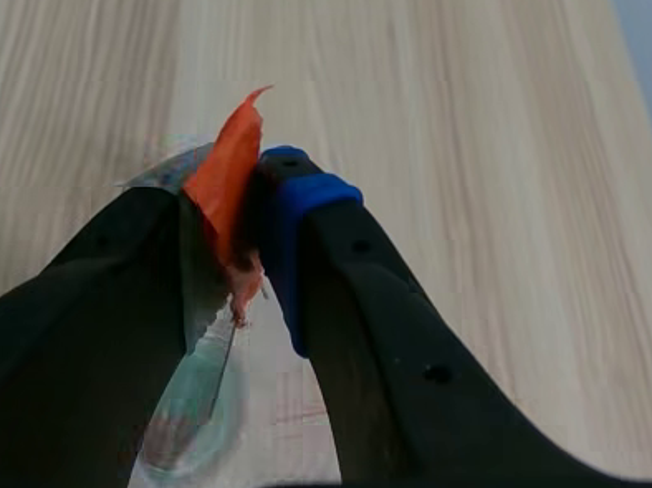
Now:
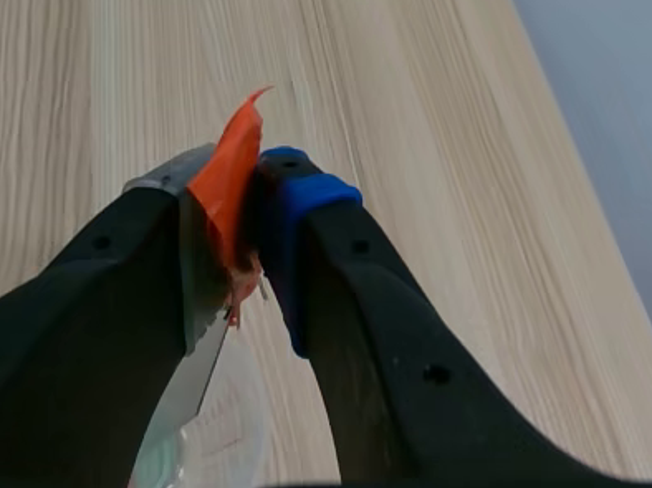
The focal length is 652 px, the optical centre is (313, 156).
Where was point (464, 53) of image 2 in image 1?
[564, 42]
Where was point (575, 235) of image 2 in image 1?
out of view
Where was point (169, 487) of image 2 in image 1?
[223, 452]
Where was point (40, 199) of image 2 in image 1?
[117, 98]
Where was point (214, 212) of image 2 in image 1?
on the gripper
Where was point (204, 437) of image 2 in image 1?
[272, 404]
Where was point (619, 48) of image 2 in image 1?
out of view
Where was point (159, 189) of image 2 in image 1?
on the gripper
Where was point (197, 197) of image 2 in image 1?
on the gripper
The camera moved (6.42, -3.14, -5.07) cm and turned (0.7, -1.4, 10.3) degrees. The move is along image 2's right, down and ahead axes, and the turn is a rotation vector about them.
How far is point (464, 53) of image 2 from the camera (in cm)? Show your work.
In image 1: (564, 42)
Lens distortion: small
Without the rotation = (564, 42) rotated by (-0.7, 1.4, -10.3) degrees = (558, 4)
Shift in x = 558 - 464 = 94 px
Pixels from centre = 558 - 313 = 245 px
Depth = (focal length * move right - pixels from centre * move ahead) / shift = (652 * 6.42 - 245 * (-5.07)) / 94 = (4185.84 - (-1242.15)) / 94 = 5427.99 / 94 = 57.7 cm
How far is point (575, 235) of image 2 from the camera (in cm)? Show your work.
In image 1: out of view, so can't triangulate
Depth ~ 50.9 cm
